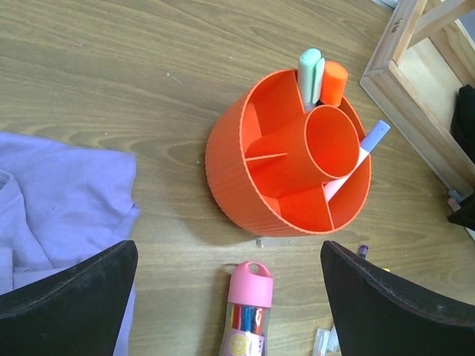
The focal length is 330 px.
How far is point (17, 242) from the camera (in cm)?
22.5
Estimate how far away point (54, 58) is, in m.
0.285
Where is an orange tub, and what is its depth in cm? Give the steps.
Pixel: (272, 152)
Opposite edges: (281, 71), (293, 235)
Apparent size = sqrt((293 - 281)**2 + (235 - 71)**2) = 164 px
True size ~ 14.5 cm
Distance from the camera = focal length * true size / apparent size = 330 * 14.5 / 164 = 29.2 cm
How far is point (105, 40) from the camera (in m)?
0.309
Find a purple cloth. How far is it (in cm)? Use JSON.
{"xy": [50, 202], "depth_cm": 24.4}
